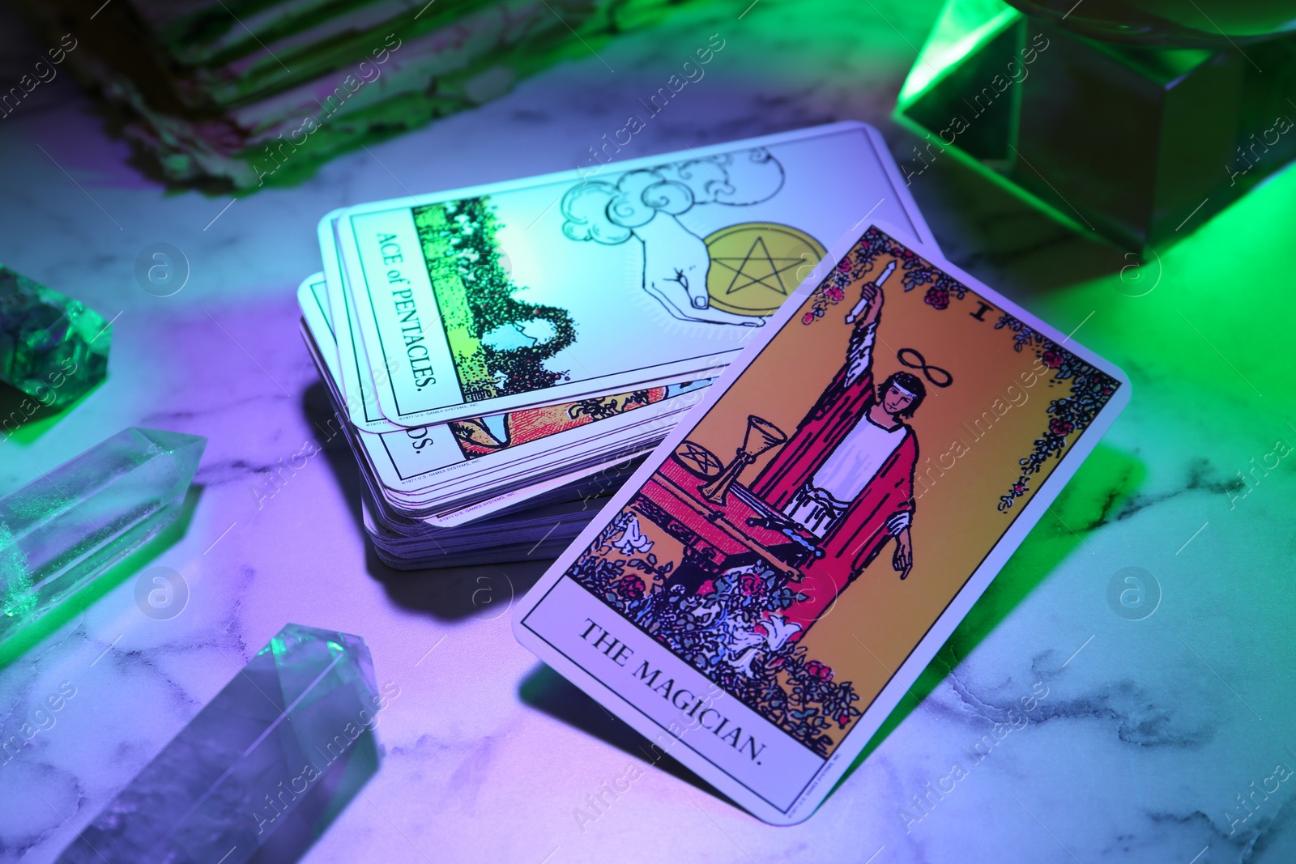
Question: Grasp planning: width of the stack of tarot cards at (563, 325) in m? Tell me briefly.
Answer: The stack of tarot cards at (563, 325) has a width of 0.067 metres.

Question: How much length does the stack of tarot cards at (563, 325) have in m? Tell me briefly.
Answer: The longest side of the stack of tarot cards at (563, 325) is approximately 0.132 metres.

